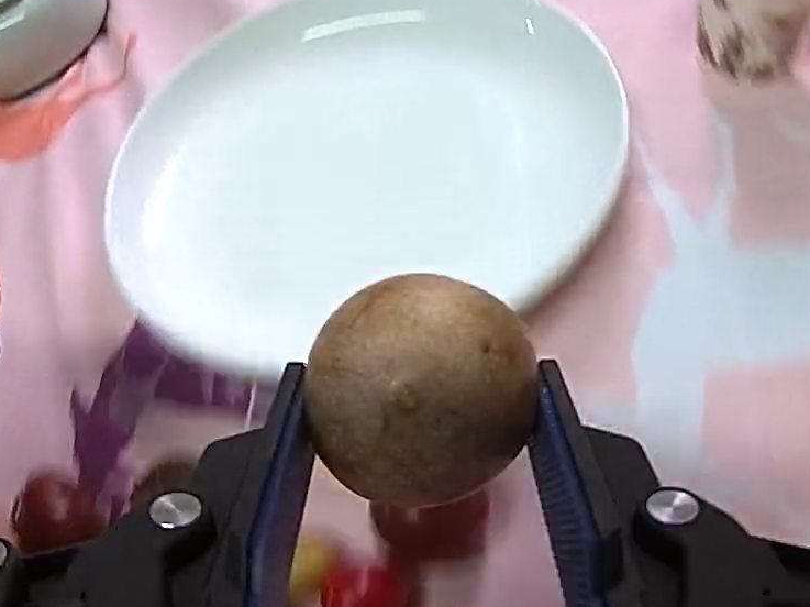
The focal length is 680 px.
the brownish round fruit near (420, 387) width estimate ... 38 mm
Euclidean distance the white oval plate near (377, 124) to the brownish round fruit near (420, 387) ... 263 mm
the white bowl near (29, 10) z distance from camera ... 420 mm
